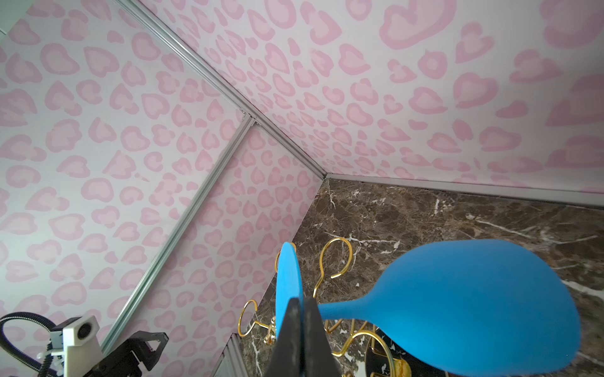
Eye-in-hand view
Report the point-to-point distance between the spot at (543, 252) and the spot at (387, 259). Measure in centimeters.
26.9 centimeters
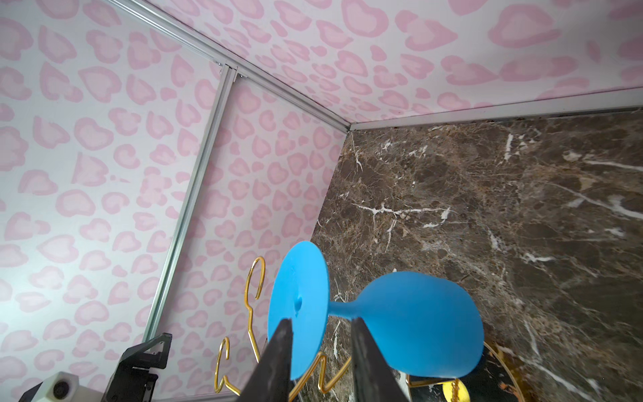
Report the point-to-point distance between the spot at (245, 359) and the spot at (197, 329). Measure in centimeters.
22.9 centimeters
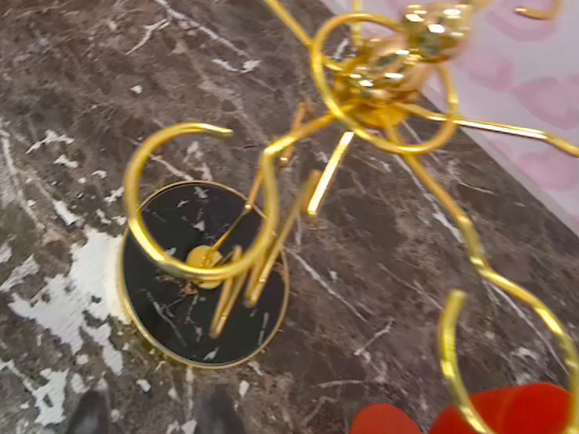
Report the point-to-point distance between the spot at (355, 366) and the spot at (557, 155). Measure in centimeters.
35.7 centimeters
